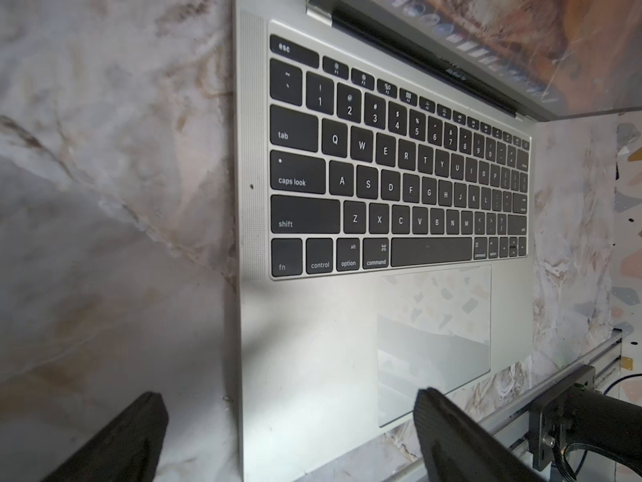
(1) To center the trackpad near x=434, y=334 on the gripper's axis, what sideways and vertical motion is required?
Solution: right by 10.1 cm, down by 4.6 cm
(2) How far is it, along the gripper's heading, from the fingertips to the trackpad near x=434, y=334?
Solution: about 8.2 cm
